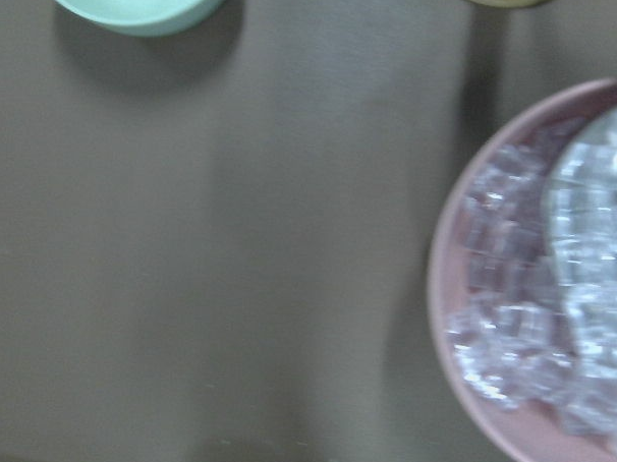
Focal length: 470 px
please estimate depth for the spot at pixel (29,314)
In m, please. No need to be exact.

Its depth is about 0.33 metres.

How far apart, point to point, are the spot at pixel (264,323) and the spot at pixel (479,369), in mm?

144 millimetres

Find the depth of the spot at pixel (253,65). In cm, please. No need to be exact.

Estimated at 34 centimetres.

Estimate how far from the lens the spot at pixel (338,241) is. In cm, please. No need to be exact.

It's roughly 33 centimetres from the lens.

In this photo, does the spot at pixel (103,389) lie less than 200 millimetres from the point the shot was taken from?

No.

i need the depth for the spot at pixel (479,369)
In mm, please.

Estimated at 255 millimetres.

